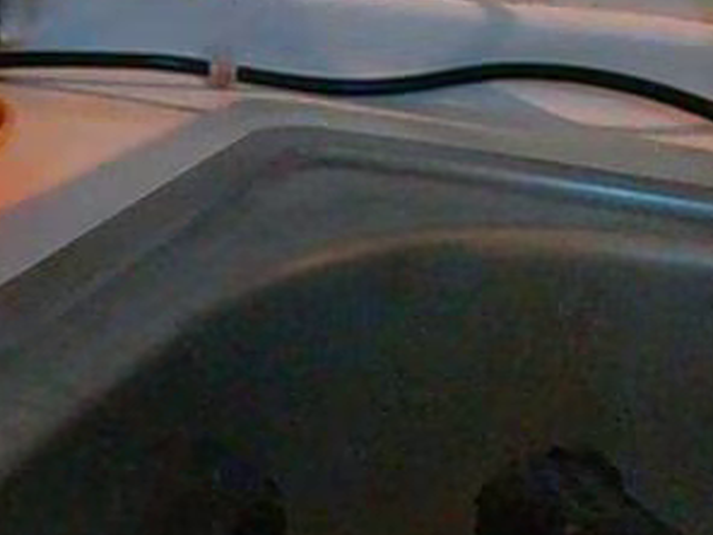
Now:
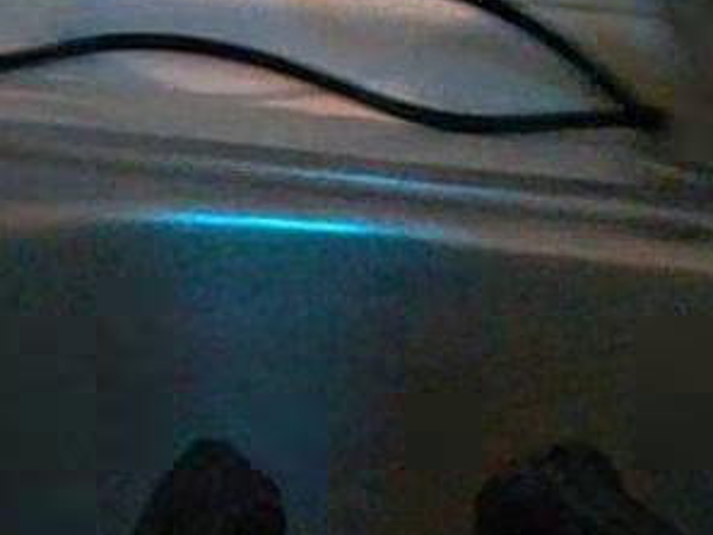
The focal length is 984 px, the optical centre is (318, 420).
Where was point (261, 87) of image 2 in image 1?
[655, 121]
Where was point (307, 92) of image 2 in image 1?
[706, 129]
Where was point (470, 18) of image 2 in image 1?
out of view
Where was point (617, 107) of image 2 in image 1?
out of view
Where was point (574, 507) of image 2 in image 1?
on the gripper
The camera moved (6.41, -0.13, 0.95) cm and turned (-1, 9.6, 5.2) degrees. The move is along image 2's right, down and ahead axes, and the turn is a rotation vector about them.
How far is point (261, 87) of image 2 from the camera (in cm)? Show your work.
Same point in image 1: (655, 121)
Lens distortion: small
Corrected for the turn = (655, 121) rotated by (1, -9.6, -5.2) degrees = (453, 93)
Disparity in x = 453 - 261 = 192 px
Pixels from centre = 453 - 318 = 135 px
Depth = (focal length × move right - pixels from centre × move ahead) / disparity = (984 × 6.41 - 135 × 0.95) / 192 = (6307.44 - 128.25) / 192 = 6179.19 / 192 = 32.2 cm
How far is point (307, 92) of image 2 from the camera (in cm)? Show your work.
Same point in image 1: (706, 129)
Lens distortion: small
Corrected for the turn = (706, 129) rotated by (1, -9.6, -5.2) degrees = (501, 99)
Disparity in x = 501 - 307 = 194 px
Pixels from centre = 501 - 318 = 183 px
Depth = (focal length × move right - pixels from centre × move ahead) / disparity = (984 × 6.41 - 183 × 0.95) / 194 = (6307.44 - 173.85) / 194 = 6133.59 / 194 = 31.6 cm
